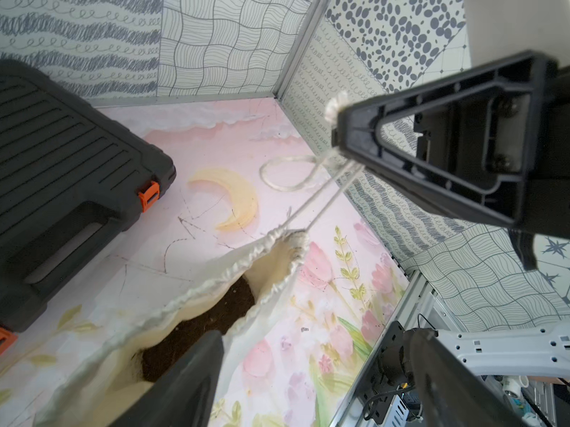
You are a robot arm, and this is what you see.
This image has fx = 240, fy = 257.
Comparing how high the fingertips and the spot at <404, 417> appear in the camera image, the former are higher.
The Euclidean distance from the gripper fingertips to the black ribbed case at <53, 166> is 0.435 m.
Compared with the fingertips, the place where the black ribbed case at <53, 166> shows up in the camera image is higher.
